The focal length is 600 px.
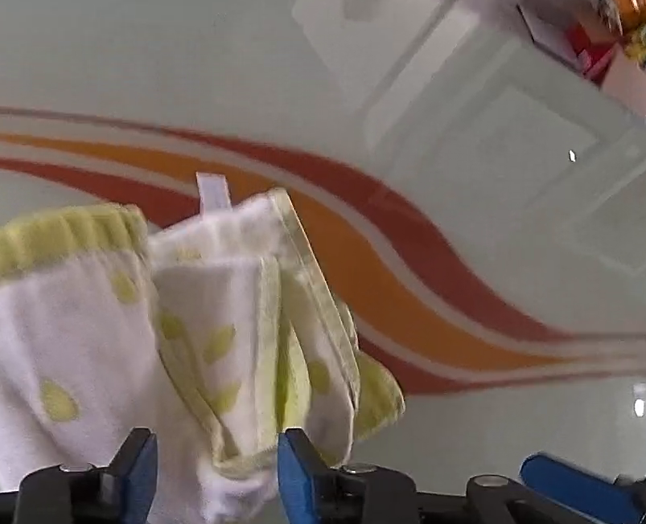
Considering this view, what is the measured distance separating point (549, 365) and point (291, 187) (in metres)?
0.18

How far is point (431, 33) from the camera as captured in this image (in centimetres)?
45.9

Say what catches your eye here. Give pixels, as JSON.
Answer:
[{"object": "crumpled towel", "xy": [164, 340]}]

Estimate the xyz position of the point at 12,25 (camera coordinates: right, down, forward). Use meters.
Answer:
(-0.158, -0.129, 0.267)

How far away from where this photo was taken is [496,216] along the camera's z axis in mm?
373

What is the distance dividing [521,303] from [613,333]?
9.9 cm

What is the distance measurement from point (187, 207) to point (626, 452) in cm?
30.5

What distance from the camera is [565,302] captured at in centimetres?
37.0

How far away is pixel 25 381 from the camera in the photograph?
142mm

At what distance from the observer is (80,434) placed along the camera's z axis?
0.14 m

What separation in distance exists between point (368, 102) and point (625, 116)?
1.386 feet

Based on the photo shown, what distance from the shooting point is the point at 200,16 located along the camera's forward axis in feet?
1.10

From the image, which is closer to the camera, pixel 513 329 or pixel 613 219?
pixel 513 329

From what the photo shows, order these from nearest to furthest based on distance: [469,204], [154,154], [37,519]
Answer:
[37,519]
[154,154]
[469,204]

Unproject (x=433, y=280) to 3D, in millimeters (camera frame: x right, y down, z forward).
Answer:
(59, 9, 316)

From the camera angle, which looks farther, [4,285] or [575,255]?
[575,255]

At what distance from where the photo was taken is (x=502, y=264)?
35.1cm

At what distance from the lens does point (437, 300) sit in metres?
0.31
